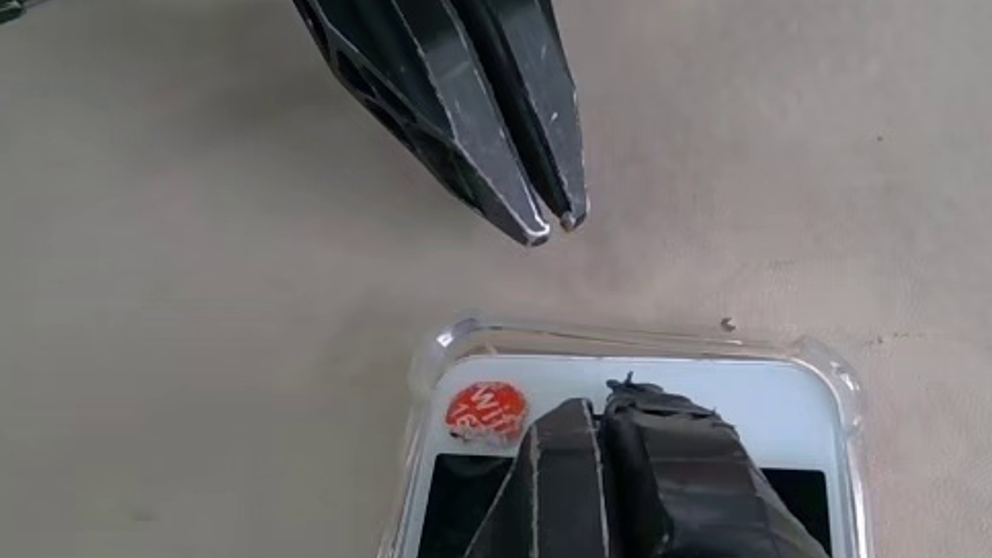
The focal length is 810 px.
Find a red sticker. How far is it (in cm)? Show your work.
Position in the image: (486, 413)
Opposite edges: (449, 406), (526, 416)
Apparent span = sqrt((526 - 449)^2 + (416 - 406)^2) = 78 px
Physical span ≈ 1.1 cm
Distance = focal length * physical span / apparent span = 810 * 1.1 / 78 = 11.4 cm
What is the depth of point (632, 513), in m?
0.067
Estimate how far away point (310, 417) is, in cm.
11.1
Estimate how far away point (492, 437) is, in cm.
10.5
